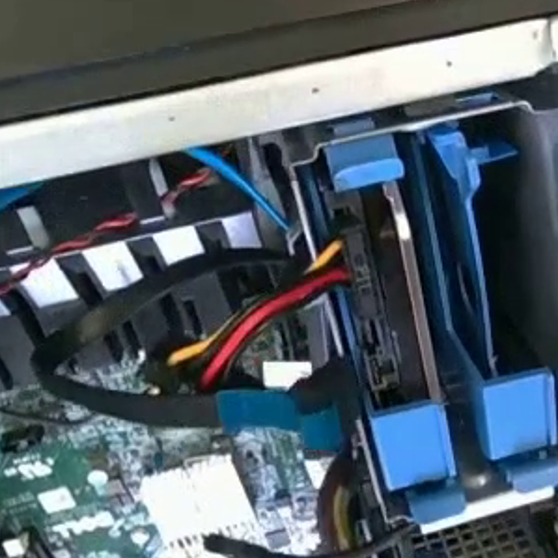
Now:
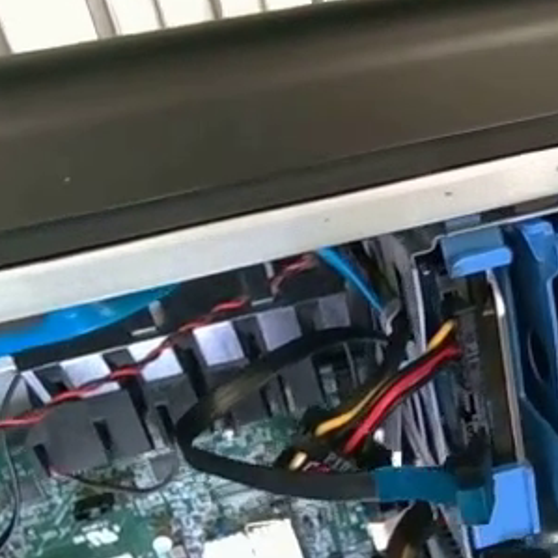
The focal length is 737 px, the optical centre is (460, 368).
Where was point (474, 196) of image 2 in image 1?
[348, 95]
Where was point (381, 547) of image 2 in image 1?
[317, 486]
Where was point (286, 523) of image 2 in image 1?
[227, 458]
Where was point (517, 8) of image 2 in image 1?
out of view
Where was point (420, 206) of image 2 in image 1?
[283, 105]
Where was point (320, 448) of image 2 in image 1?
[170, 379]
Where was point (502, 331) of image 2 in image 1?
[406, 255]
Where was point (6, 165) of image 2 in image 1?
out of view
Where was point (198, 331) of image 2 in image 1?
[88, 252]
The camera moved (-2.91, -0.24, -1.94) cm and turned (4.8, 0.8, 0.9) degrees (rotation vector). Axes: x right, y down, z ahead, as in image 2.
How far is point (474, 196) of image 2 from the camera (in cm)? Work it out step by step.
Match in image 1: (348, 95)
Lens distortion: small
With the camera's turn undone = (348, 95) rotated by (-4.8, -0.8, -0.9) degrees = (337, 165)
Disparity in x = 337 - 474 = -137 px
Pixels from centre = 337 - 460 = -123 px
Depth = (focal length * move right - pixels from centre * move ahead) / disparity = (737 * (-2.91) - (-123) * (-1.94)) / (-137) = (-2144.67 - 238.62) / (-137) = -2383.29 / (-137) = 17.4 cm
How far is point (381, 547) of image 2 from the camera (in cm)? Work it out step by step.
Match in image 1: (317, 486)
Lens distortion: small
With the camera's turn undone = (317, 486) rotated by (-4.8, -0.8, -0.9) degrees = (306, 553)
Disparity in x = 306 - 381 = -75 px
Pixels from centre = 306 - 460 = -154 px
Depth = (focal length * move right - pixels from centre * move ahead) / disparity = (737 * (-2.91) - (-154) * (-1.94)) / (-75) = (-2144.67 - 298.76) / (-75) = -2443.43 / (-75) = 32.6 cm
